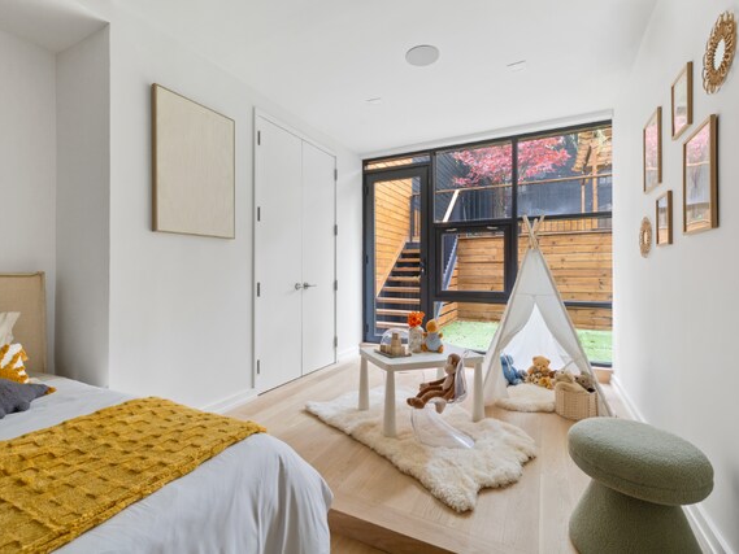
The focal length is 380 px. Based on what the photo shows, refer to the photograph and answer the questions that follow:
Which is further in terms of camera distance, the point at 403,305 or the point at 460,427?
the point at 403,305

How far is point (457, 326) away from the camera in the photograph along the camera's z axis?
4314 millimetres

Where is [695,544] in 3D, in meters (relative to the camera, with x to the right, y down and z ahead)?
(1.09, 0.90, 1.29)

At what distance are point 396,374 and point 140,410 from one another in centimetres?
260

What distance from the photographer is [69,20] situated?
2.05 metres

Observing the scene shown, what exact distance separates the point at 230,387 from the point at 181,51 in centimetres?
230

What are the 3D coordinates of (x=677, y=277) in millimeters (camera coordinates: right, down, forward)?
(1460, 0, 1823)

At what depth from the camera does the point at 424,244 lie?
4413 mm

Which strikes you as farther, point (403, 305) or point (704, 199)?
point (403, 305)

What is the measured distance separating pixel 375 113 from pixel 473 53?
3.79ft

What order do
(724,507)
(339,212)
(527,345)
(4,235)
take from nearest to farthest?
(724,507)
(4,235)
(527,345)
(339,212)

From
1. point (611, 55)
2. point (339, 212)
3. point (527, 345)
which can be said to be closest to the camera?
point (611, 55)

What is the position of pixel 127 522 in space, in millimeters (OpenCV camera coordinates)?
(-538, 547, 857)

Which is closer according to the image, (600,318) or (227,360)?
(227,360)

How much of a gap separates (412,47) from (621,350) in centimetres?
282

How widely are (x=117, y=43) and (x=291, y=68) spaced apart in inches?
41.6

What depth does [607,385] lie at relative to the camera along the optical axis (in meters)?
3.35

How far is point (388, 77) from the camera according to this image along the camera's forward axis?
284 cm

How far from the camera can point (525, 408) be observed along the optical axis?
275 cm

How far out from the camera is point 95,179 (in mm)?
2159

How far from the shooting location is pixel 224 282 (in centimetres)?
279

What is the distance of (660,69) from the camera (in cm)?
209

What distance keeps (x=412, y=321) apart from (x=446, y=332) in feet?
6.18
